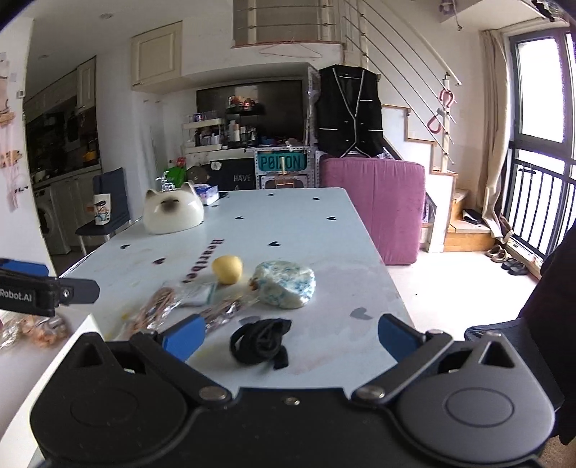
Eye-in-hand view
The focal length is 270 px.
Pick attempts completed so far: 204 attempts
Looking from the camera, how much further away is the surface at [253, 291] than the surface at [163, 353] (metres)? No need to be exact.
0.32

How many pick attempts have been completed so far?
So far, 204 pick attempts have been completed.

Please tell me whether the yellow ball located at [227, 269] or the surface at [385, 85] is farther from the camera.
surface at [385, 85]

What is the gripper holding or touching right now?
The gripper isn't holding or touching anything.

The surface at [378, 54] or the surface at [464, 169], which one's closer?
surface at [378, 54]

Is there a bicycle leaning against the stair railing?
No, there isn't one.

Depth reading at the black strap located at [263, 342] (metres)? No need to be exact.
0.27

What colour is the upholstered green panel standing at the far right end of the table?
Pink

